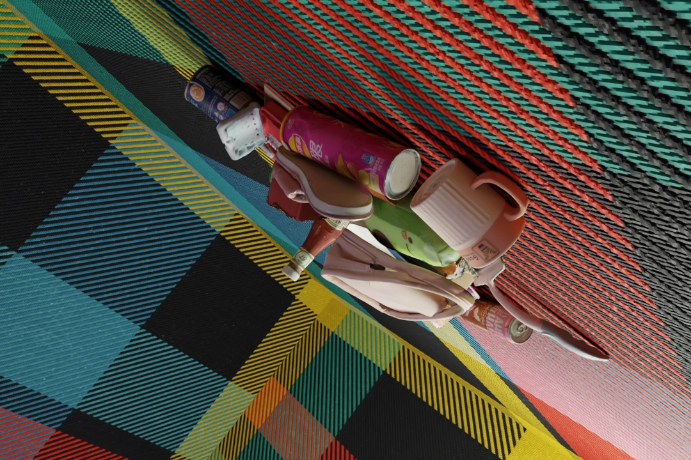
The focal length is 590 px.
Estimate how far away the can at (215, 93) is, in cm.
103.5
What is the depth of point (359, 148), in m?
0.766
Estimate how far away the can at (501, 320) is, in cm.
109.2
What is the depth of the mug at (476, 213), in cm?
66.8
